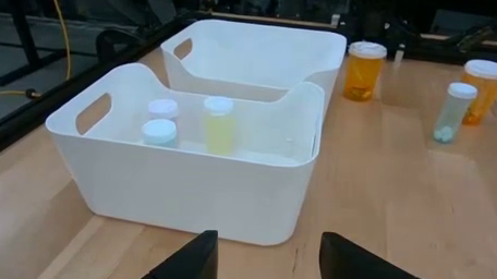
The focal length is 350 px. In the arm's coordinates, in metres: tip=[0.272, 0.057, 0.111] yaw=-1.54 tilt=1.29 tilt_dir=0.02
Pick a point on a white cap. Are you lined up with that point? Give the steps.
White cap: at (483, 69)
Spot straight below the gripper: below the image
Offset right in the image ≈ 0.269 m
Offset up in the image ≈ 0.327 m
Image right, in the arm's axes = (cos(yaw), sin(yaw)) = (cos(-1.54), sin(-1.54)) = (0.031, -1.000)
Image up, in the arm's axes = (-sin(yaw), cos(yaw)) = (1.000, 0.031)
Move = offset right × image right + offset up × image up = 0.269 × (0.031, -1.000) + 0.327 × (1.000, 0.031) = (0.335, -0.259) m
New position = tip + move = (0.272, 0.057) + (0.335, -0.259) = (0.607, -0.202) m
Length of the move = √(0.335² + (-0.259)²) = 0.423 m
Lined up (within 0.02 m)? 0.423 ≥ 0.02, so no
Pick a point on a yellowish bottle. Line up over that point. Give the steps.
Yellowish bottle: at (219, 120)
Spot straight below the gripper: below the image
Offset right in the image ≈ -0.025 m
Offset up in the image ≈ 0.213 m
Image right, in the arm's axes = (cos(yaw), sin(yaw)) = (cos(-1.54), sin(-1.54)) = (0.031, -1.000)
Image up, in the arm's axes = (-sin(yaw), cos(yaw)) = (1.000, 0.031)
Move = offset right × image right + offset up × image up = -0.025 × (0.031, -1.000) + 0.213 × (1.000, 0.031) = (0.212, 0.032) m
New position = tip + move = (0.272, 0.057) + (0.212, 0.032) = (0.484, 0.089) m
Length of the move = √(0.212² + 0.032²) = 0.214 m
Lined up to begin with (within 0.02 m)? 0.214 ≥ 0.02, so no
